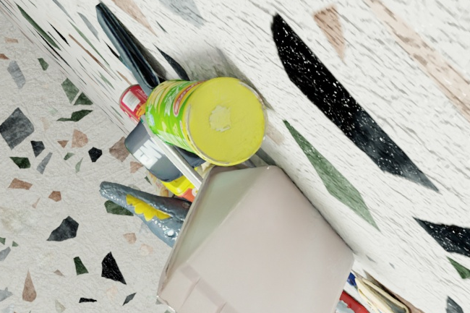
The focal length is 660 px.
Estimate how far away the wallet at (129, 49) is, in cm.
83.0
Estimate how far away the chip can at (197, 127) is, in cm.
63.5
